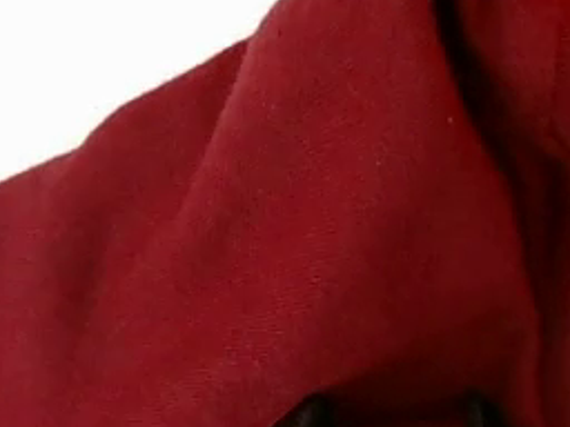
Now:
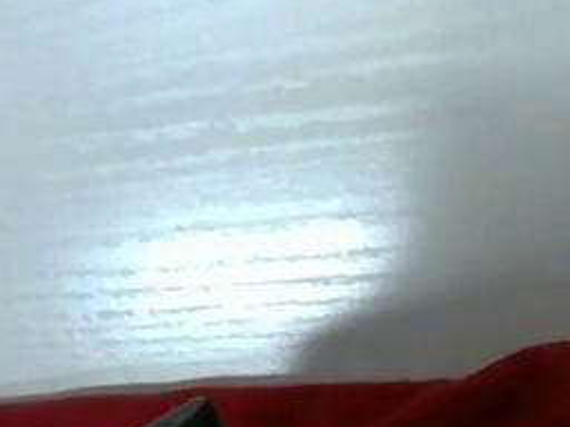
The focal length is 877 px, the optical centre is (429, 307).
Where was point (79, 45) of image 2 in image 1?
out of view
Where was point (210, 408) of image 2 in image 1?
on the gripper
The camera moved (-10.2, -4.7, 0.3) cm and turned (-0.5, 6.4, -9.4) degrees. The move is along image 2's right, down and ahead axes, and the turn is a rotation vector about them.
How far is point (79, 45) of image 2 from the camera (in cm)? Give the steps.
In image 1: out of view, so can't triangulate
Depth by eye: about 16.0 cm
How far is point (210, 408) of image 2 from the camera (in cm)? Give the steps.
In image 1: it moves with the camera, so can't triangulate
Depth by eye: about 14.6 cm
